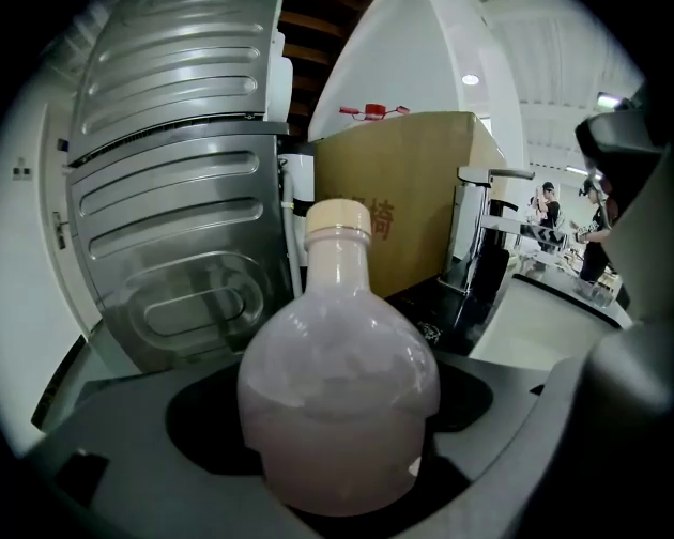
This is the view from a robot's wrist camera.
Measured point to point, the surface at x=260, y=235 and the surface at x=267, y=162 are 0.154m apart.
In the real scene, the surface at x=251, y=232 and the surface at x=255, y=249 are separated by 0.038m, point to point.
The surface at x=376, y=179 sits 0.338m from the camera.
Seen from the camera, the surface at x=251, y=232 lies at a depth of 0.310m.
